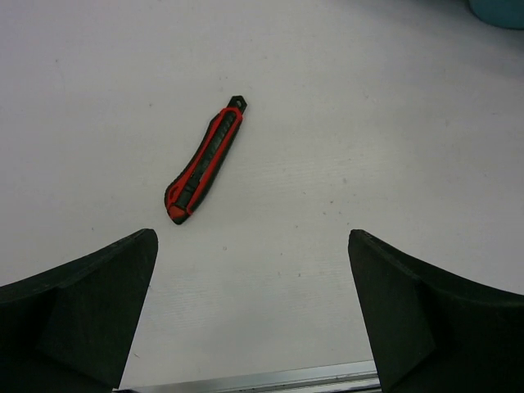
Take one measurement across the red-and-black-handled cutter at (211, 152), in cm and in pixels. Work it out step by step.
Actual size: about 15.5 cm
Edges: (170, 216), (245, 101)
Size in the image = sqrt((245 - 170)^2 + (216 - 101)^2) = 137 px
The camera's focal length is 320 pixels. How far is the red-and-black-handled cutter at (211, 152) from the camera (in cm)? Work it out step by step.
Distance from the camera = focal length * actual size / size in the image = 320 * 15.5 / 137 = 36.2 cm
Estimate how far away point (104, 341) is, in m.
0.102
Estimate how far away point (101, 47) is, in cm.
37.7
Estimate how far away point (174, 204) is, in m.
0.351
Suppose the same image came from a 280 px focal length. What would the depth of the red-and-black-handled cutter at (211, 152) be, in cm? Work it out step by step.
Distance from the camera = focal length * actual size / size in the image = 280 * 15.5 / 137 = 31.7 cm
